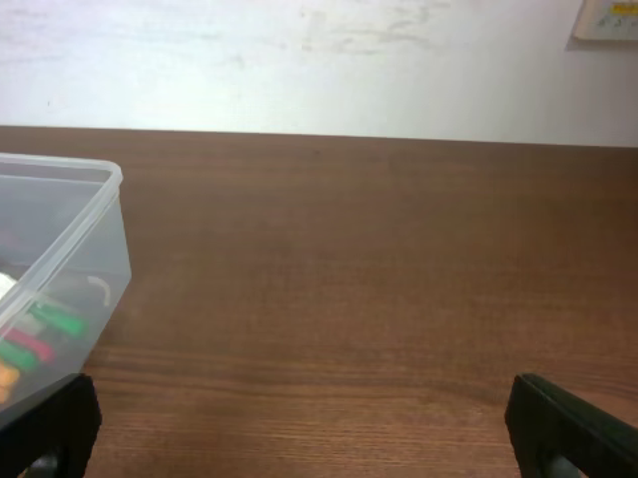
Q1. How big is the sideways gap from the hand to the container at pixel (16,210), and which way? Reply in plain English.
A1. Lining my fingers up with the container takes a sideways move of 22.2 centimeters to the left.

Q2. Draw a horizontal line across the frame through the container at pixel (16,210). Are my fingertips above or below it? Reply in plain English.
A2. The fingertips appear below the container at pixel (16,210) in the frame.

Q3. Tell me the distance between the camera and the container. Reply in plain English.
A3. The depth of the container is 33.6 centimeters.

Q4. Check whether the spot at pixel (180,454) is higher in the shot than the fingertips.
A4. No.

